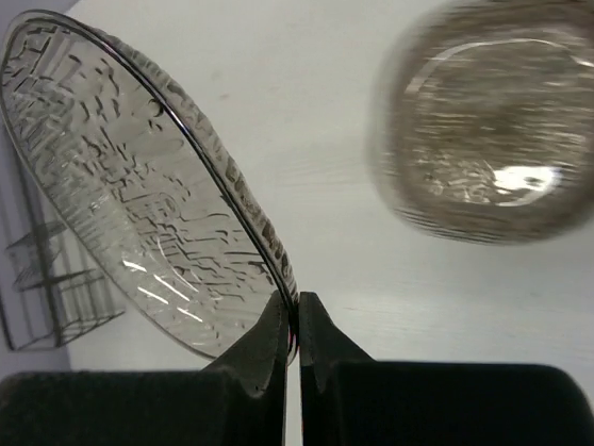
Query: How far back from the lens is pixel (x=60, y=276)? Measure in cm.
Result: 77.5
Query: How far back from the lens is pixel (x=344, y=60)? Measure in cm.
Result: 34.4
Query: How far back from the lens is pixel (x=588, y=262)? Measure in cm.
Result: 25.1
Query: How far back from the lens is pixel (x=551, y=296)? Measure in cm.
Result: 26.5
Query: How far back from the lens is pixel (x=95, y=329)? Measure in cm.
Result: 72.0
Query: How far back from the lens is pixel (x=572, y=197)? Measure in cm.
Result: 24.7
